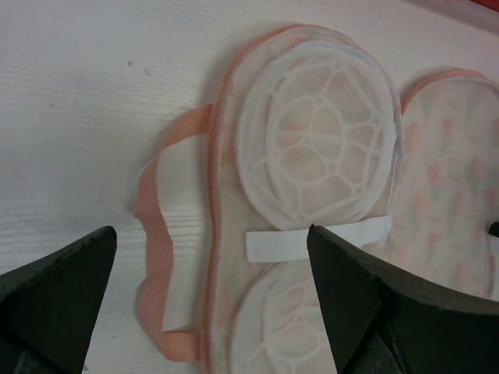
Q1. Where does the pink strap near column 179, row 346 sit, left or right, with respect to the gripper?
A1. Left.

Q2. If I'm looking through this camera, how far away is the pink strap near column 179, row 346?
A2. 24.9 cm.

